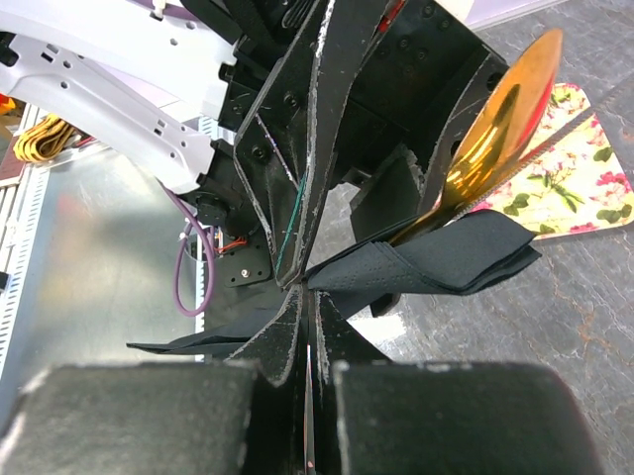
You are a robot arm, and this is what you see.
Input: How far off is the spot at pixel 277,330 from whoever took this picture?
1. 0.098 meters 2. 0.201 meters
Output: 1. 0.098 meters
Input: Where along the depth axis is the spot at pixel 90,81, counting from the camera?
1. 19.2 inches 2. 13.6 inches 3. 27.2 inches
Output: 2. 13.6 inches
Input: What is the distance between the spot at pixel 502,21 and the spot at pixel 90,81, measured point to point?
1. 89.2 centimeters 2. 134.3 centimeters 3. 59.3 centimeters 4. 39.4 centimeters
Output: 3. 59.3 centimeters
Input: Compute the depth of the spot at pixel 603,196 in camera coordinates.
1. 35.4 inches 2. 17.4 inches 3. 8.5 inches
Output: 2. 17.4 inches
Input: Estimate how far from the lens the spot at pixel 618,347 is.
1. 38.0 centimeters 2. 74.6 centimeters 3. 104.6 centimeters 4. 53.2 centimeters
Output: 1. 38.0 centimeters
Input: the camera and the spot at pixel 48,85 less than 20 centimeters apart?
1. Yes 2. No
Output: 2. No
